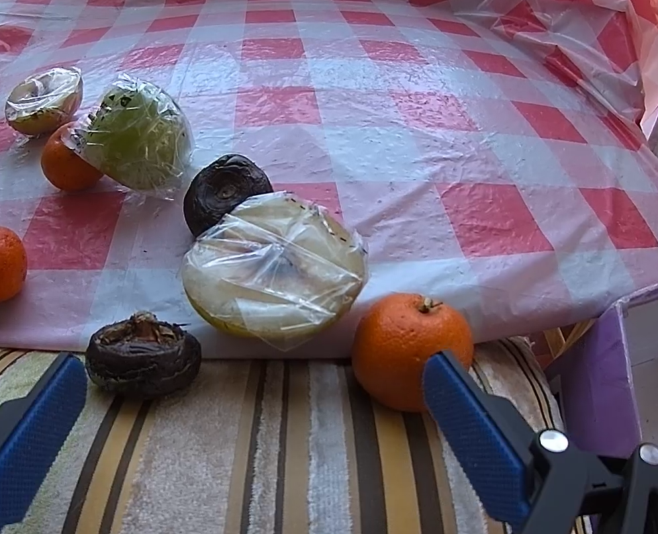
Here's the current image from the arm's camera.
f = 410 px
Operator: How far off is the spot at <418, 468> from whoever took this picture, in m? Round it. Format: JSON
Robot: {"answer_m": 0.12}
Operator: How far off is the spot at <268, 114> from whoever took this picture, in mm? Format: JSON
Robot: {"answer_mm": 256}
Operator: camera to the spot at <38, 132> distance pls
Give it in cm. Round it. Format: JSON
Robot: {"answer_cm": 22}
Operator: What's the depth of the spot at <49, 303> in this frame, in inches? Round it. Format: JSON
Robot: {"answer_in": 6}
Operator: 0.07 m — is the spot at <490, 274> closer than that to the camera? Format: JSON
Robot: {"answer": false}
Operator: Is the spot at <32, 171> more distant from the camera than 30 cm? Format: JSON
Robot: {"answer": false}
